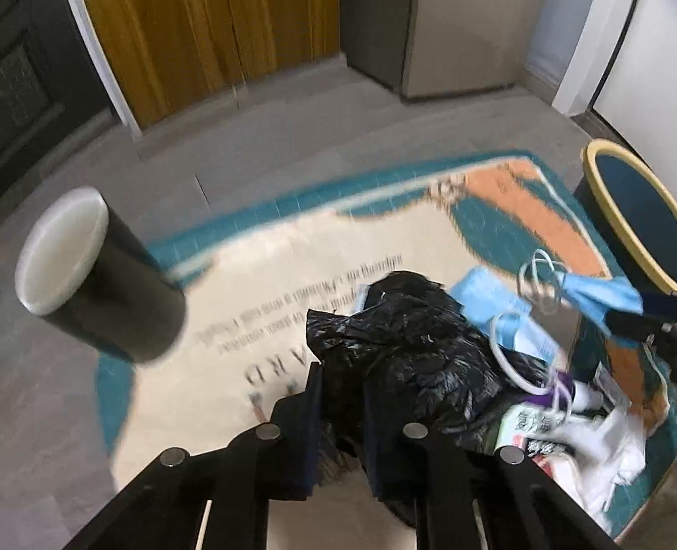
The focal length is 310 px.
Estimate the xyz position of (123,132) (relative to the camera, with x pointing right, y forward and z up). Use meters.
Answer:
(-0.706, 0.764, 0.485)

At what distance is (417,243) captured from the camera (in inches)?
9.74

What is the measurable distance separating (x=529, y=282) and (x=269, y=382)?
0.22 metres

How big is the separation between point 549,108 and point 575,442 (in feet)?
3.87

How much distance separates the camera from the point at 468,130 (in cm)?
69.5

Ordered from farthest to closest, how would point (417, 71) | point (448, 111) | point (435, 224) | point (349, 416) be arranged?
1. point (448, 111)
2. point (417, 71)
3. point (435, 224)
4. point (349, 416)

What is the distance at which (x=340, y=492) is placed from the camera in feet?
0.53

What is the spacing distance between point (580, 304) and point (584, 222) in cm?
16.6

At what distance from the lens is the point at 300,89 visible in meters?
0.78

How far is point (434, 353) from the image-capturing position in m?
0.13

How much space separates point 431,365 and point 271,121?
2.462 feet

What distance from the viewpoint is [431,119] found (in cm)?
70.8

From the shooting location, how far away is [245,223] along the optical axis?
253mm

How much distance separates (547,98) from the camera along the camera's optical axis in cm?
82.8

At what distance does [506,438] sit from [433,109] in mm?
817

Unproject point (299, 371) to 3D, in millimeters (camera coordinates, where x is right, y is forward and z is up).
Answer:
(-26, 201, -65)

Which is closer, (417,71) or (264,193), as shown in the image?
(264,193)

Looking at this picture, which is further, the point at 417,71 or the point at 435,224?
the point at 417,71

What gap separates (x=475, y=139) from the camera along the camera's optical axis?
0.68 metres

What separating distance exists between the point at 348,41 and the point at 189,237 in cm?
85.6

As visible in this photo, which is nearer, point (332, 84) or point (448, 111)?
point (448, 111)

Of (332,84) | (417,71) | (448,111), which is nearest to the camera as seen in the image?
(417,71)

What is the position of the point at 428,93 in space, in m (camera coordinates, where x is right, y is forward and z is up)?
(0.242, 0.719, 0.502)
